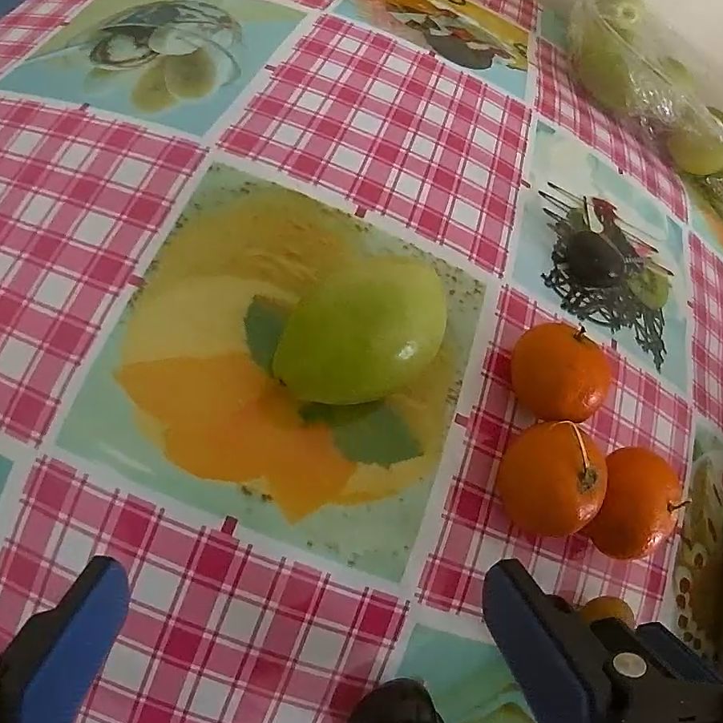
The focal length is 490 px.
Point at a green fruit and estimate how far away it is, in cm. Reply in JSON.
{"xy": [367, 331], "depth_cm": 12.3}
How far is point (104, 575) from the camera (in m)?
0.092
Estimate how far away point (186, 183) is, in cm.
15.7
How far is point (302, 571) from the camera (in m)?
0.138
